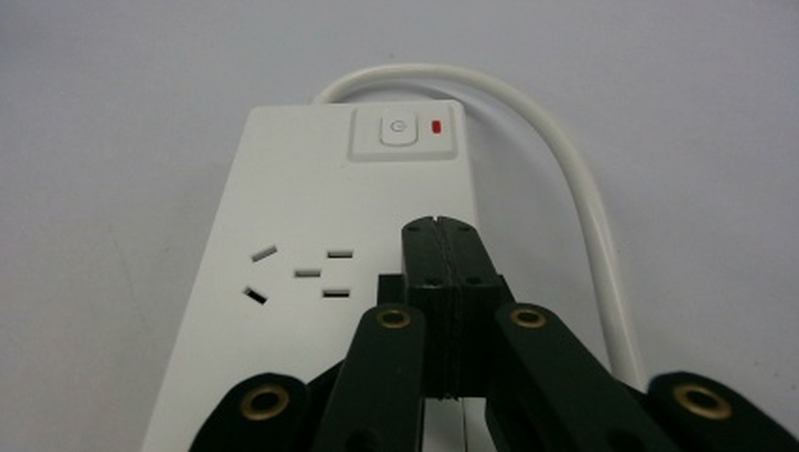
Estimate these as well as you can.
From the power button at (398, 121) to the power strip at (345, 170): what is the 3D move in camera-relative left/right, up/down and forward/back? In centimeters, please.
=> Left: 1.8 cm, down: 1.9 cm, back: 0.9 cm.
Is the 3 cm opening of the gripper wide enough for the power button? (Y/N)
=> Y.
